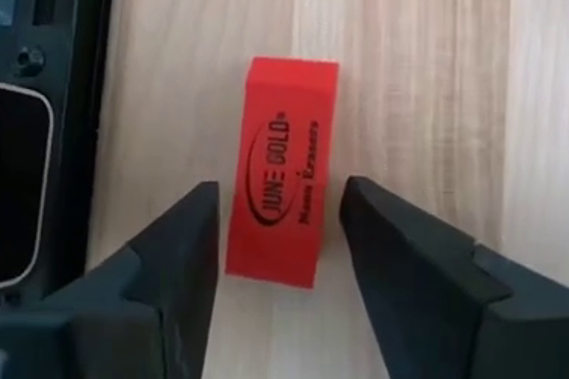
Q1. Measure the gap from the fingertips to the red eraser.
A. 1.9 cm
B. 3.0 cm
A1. A

